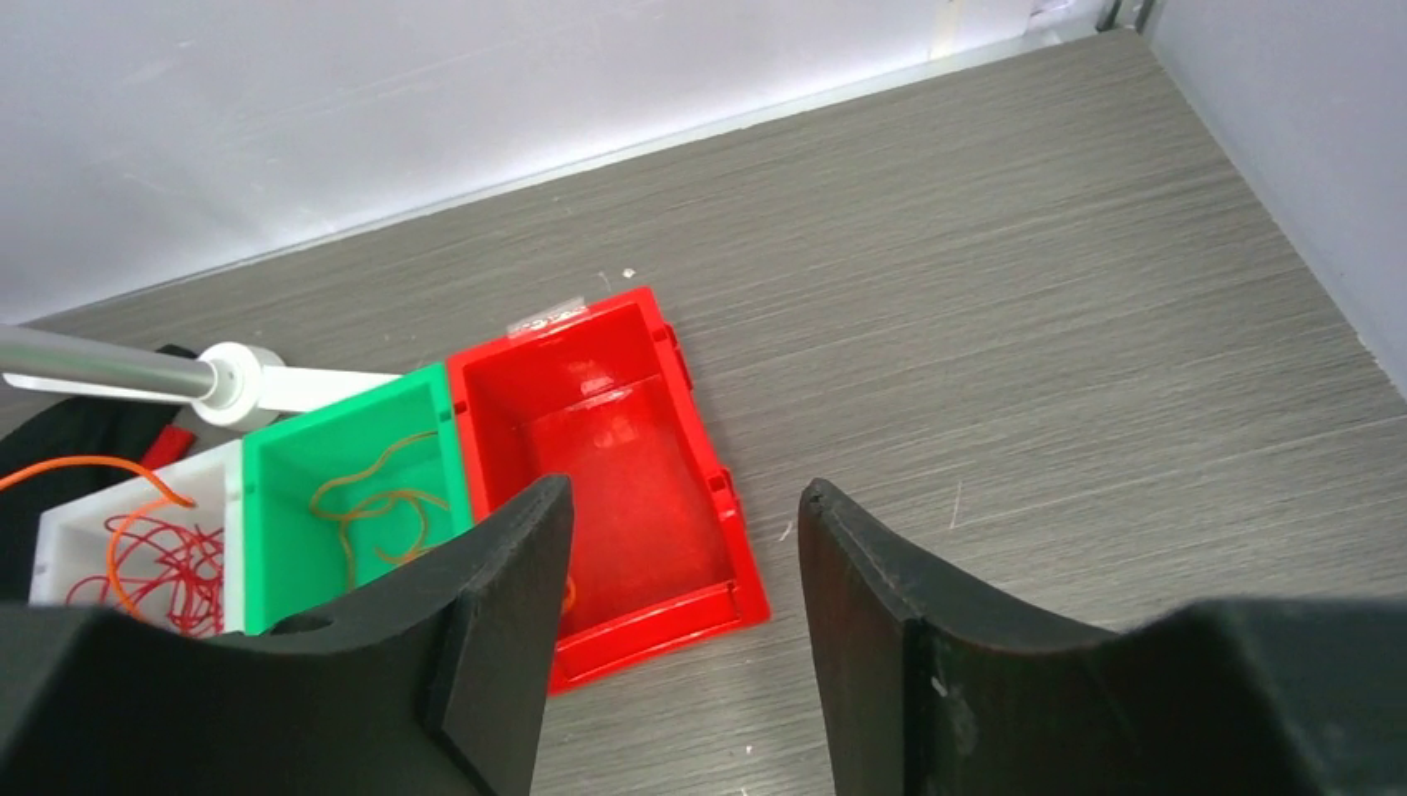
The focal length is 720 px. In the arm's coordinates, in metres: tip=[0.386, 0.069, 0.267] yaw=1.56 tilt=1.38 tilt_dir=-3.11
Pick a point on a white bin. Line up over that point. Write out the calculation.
White bin: at (203, 476)
Where the gripper would land: (781, 676)
Gap right in the picture ≈ -0.306 m
Gap up in the picture ≈ 0.100 m
Picture right, in the arm's axes = (cos(yaw), sin(yaw)) = (cos(1.56), sin(1.56)) = (0.011, 1.000)
Picture up, in the arm's axes = (-sin(yaw), cos(yaw)) = (-1.000, 0.011)
Move = gap right × picture right + gap up × picture up = -0.306 × (0.011, 1.000) + 0.100 × (-1.000, 0.011) = (-0.103, -0.305) m
Target = tip + move = (0.386, 0.069) + (-0.103, -0.305) = (0.283, -0.236) m
Length of the move = √((-0.103)² + (-0.305)²) = 0.322 m
Lined up before the move (within 0.02 m)? 0.322 ≥ 0.02, so no
